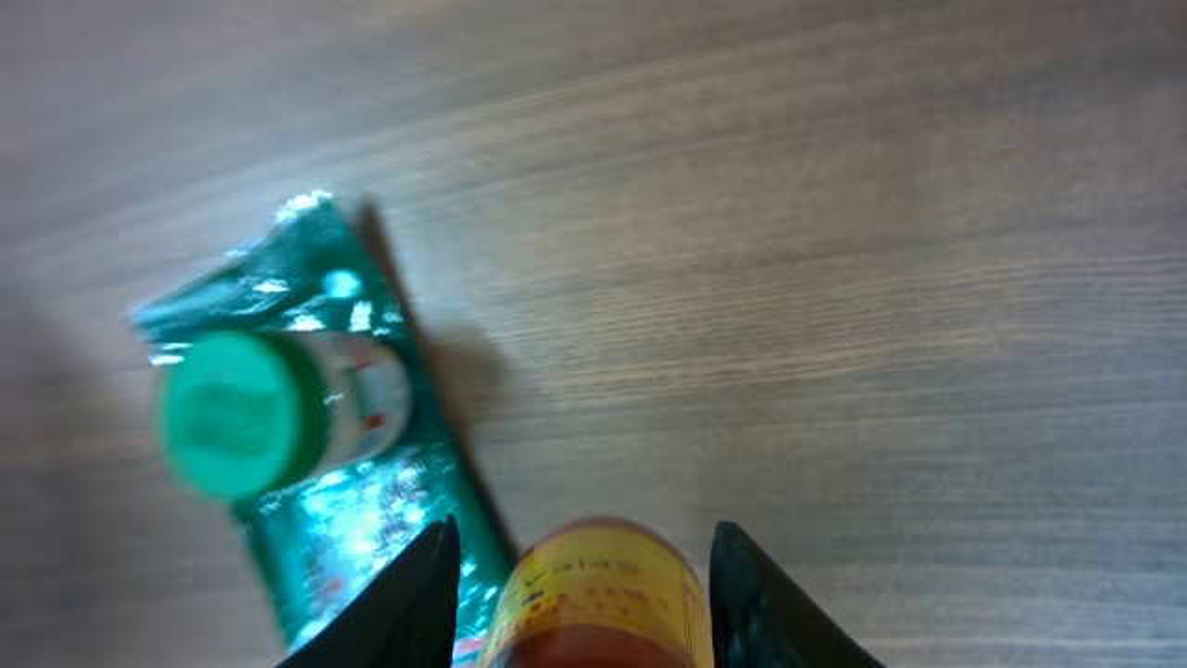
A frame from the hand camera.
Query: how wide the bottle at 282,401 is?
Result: 59 mm.
